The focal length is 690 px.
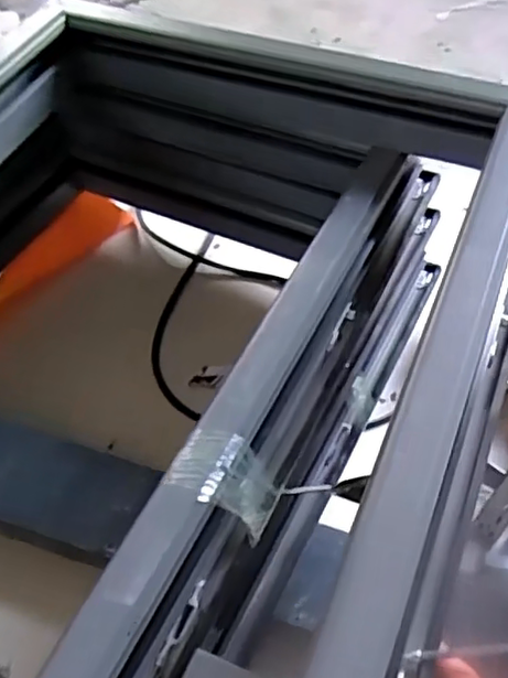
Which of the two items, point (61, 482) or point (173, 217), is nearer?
point (61, 482)

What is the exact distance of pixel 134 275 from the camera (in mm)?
989

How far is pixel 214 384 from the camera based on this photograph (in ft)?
2.89

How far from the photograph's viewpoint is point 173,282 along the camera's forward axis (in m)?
0.98

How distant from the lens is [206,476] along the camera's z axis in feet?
1.57

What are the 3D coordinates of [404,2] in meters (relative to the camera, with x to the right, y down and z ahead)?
(0.333, -0.732, 1.481)

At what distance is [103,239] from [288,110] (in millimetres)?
428

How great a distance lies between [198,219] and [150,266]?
0.10m

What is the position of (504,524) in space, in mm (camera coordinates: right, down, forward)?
(262, 193, 691)

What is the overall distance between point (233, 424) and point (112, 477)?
0.884 ft

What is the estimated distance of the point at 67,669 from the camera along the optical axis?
42.5cm

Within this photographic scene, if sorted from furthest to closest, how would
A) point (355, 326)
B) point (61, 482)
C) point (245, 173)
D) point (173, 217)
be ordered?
1. point (173, 217)
2. point (245, 173)
3. point (61, 482)
4. point (355, 326)

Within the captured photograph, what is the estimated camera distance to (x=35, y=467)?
756 millimetres

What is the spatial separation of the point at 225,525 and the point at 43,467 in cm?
32.7

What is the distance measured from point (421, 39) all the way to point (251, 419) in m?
1.13

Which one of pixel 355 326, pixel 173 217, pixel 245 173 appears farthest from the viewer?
pixel 173 217

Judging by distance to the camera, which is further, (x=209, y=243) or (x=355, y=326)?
(x=209, y=243)

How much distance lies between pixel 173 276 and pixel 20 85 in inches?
12.97

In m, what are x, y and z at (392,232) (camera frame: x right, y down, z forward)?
(0.145, -0.110, 0.699)

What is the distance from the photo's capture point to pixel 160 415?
847 mm

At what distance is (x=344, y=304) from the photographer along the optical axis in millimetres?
625

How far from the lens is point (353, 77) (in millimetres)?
656
